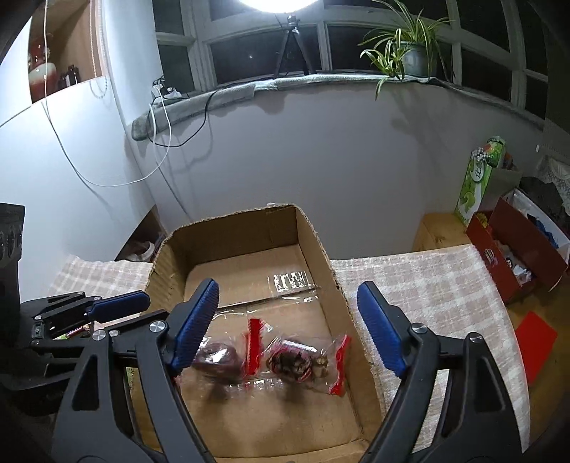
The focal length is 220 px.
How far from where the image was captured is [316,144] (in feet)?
1.77

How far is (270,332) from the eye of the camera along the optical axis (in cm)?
17.4

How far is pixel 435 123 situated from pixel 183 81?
1.19m

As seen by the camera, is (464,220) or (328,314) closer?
(328,314)

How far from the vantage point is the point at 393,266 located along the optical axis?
0.23 meters

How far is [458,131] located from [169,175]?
0.90 metres

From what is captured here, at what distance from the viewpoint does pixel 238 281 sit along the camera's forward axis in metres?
0.24

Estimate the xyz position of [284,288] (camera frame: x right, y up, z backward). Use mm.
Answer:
(-2, -68, -229)

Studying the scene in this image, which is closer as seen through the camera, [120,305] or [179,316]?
[179,316]

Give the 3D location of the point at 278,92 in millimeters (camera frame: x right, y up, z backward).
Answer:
(-20, 320, -461)

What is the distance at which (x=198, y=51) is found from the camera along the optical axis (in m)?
0.89

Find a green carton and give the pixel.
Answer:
(478, 181)

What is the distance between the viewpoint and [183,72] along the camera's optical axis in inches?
35.03

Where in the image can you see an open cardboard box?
[314, 234]

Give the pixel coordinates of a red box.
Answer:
(516,259)

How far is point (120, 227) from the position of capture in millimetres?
535

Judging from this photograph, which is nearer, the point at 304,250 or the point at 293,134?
the point at 304,250

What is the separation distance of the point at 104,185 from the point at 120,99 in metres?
0.29

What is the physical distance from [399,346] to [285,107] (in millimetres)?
538

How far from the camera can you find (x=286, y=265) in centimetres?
25.4
